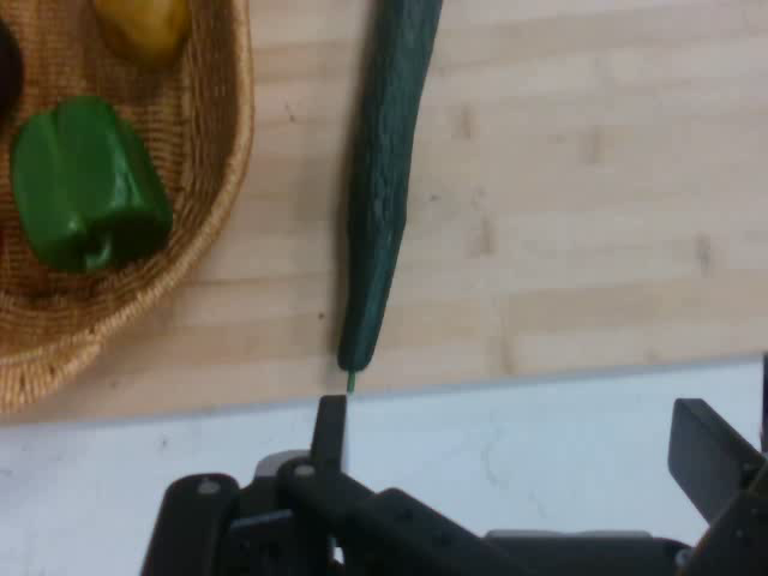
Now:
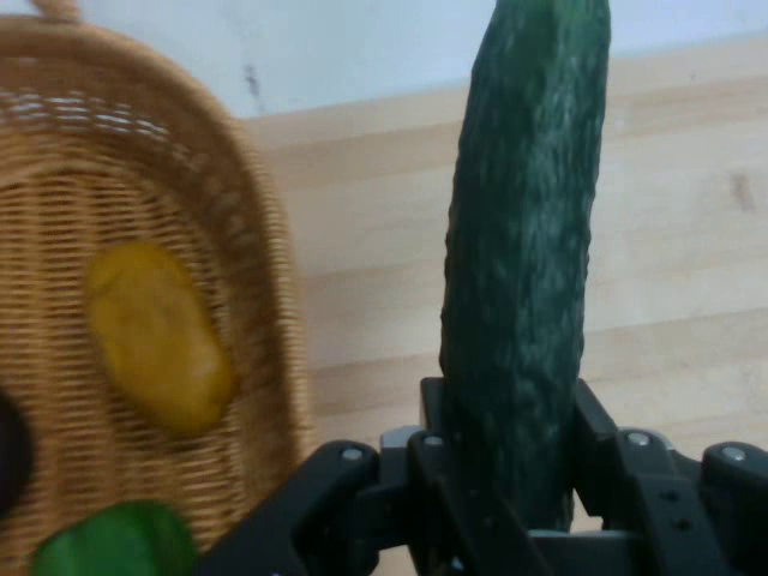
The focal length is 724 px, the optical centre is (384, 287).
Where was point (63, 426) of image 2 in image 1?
[45, 78]
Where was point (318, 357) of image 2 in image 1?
[257, 37]
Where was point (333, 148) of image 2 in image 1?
out of view
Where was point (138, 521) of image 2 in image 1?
[106, 102]
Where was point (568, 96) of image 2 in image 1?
out of view
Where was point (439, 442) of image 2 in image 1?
on the gripper
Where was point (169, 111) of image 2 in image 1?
out of view
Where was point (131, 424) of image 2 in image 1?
[101, 79]
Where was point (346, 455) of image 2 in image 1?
on the gripper
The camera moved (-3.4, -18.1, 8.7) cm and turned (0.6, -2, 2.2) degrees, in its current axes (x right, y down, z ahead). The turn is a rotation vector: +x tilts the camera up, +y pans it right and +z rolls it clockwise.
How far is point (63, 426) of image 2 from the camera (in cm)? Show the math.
In image 1: (45, 78)
Lens distortion: small
Corrected for the turn = (45, 78) rotated by (-0.6, 2, -2.2) degrees = (69, 102)
Parallax in y = 102 - 426 = -324 px
Pixels from centre = 102 - 287 = -185 px
Depth = (focal length * move down - pixels from centre * move ahead) / parallax = (724 * (-18.1) - (-185) * 8.7) / (-324) = (-13104.4 - (-1609.5)) / (-324) = -11494.9 / (-324) = 35.5 cm
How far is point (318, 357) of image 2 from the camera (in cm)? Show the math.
In image 1: (257, 37)
Lens distortion: small
Corrected for the turn = (257, 37) rotated by (-0.6, 2, -2.2) degrees = (274, 51)
Parallax in y = 51 - 357 = -306 px
Pixels from centre = 51 - 287 = -236 px
Depth = (focal length * move down - pixels from centre * move ahead) / parallax = (724 * (-18.1) - (-236) * 8.7) / (-306) = (-13104.4 - (-2053.2)) / (-306) = -11051.2 / (-306) = 36.1 cm
